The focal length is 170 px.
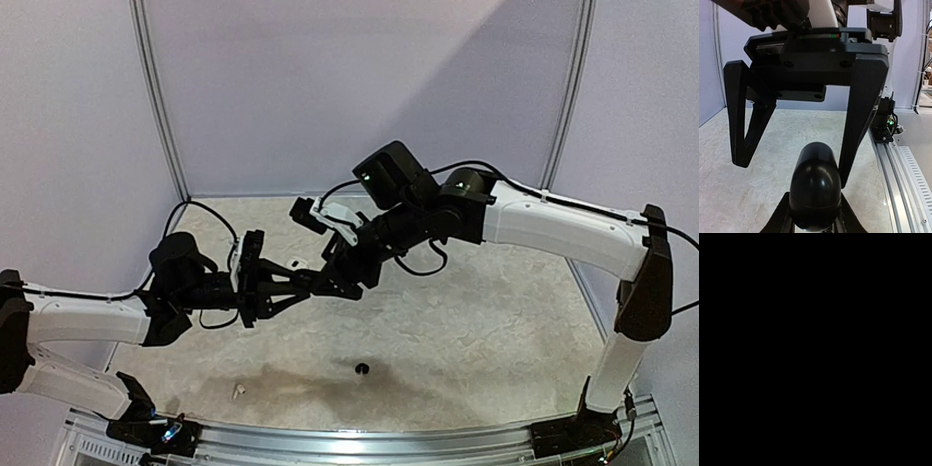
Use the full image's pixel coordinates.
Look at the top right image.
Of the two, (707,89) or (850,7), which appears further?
(707,89)

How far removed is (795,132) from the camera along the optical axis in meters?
0.586

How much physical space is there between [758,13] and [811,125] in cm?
57.1

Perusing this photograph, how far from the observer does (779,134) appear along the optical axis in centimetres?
57.4

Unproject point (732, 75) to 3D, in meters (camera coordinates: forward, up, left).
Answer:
(0.109, 0.030, 0.061)

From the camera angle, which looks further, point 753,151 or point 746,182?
point 746,182

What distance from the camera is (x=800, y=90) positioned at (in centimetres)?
14.4

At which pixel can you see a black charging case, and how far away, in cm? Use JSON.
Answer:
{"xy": [815, 186], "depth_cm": 6.6}

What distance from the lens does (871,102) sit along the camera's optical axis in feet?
0.279

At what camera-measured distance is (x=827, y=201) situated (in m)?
0.064

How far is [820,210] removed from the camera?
6.2 cm

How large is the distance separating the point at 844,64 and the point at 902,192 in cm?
37.1

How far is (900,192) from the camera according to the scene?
1.096ft

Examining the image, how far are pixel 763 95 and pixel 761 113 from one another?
17 millimetres

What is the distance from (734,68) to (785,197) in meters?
0.095

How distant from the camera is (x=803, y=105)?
31.77 inches

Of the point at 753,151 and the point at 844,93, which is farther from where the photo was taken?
the point at 844,93

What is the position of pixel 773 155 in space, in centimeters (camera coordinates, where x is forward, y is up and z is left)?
(47.0, -11.7, 12.2)
